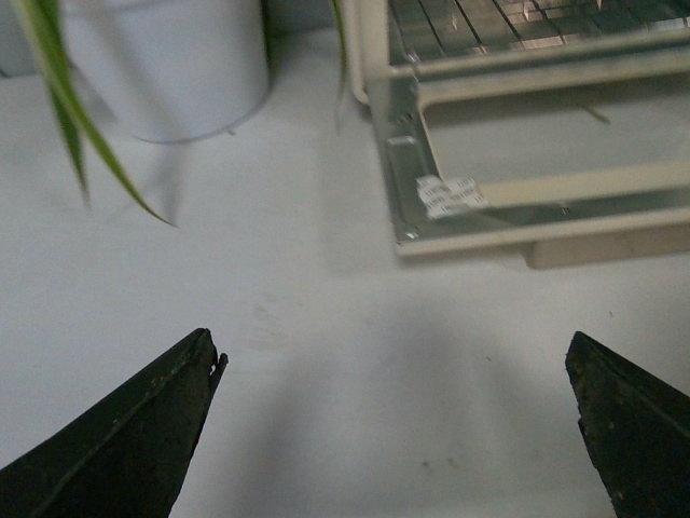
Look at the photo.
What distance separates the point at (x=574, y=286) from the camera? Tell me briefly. Close to 22.3 cm.
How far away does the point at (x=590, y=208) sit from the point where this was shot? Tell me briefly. Around 19.8 cm.
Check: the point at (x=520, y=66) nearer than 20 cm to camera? Nope.
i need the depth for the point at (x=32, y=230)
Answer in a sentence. I'd estimate 30.2 cm.
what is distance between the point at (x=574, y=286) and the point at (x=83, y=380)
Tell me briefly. 25.8 cm
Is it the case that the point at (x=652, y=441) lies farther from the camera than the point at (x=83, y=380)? Nope.
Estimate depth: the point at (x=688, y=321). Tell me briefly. 20.5 cm or so.
